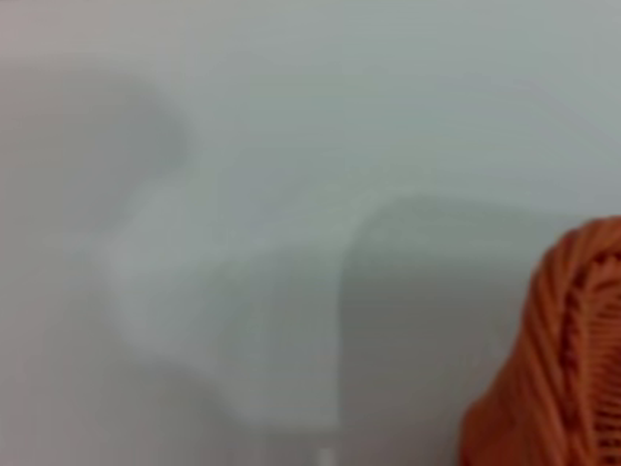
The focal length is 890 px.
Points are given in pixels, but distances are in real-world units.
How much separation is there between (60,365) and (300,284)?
0.085 metres

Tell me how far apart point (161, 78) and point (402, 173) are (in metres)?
0.095

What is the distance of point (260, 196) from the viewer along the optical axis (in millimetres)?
319

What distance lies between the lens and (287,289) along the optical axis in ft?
1.038

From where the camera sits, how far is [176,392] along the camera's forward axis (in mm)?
303

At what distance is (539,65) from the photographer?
14.27 inches

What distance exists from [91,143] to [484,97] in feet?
0.496

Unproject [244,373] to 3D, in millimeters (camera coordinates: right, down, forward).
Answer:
(-23, 49, 309)

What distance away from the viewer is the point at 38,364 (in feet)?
0.979

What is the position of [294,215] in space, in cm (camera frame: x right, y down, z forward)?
(-0.6, -0.6, 31.9)

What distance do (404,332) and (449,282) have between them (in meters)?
0.025

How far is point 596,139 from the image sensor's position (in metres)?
0.358

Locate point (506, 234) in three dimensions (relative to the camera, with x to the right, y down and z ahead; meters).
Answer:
(0.074, 0.001, 0.333)

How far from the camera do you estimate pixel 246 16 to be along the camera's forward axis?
33.7 cm

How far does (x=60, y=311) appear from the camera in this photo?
0.999 feet

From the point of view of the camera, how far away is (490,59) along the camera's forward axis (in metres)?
0.357

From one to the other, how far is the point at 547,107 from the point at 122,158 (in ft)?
0.551

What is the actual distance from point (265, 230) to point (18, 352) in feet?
0.302
